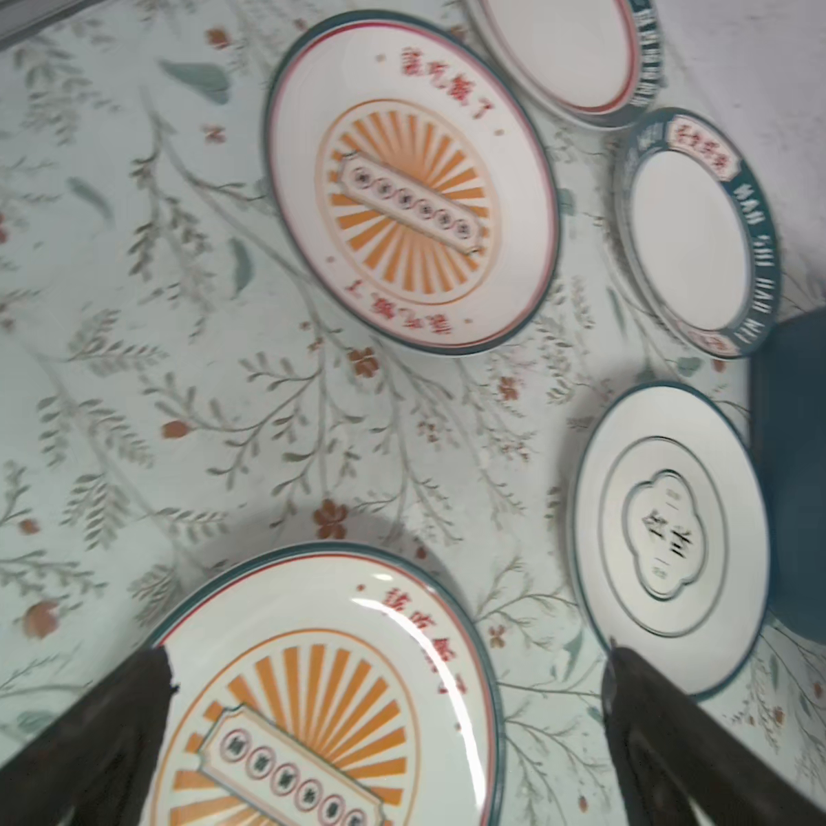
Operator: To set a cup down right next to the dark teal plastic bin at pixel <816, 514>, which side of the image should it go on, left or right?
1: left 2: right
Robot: 2
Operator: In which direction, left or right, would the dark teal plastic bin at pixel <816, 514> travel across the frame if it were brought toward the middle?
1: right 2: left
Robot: 2
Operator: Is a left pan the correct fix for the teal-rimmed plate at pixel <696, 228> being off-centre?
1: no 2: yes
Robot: 1
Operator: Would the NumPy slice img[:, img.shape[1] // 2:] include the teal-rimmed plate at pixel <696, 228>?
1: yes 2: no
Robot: 1
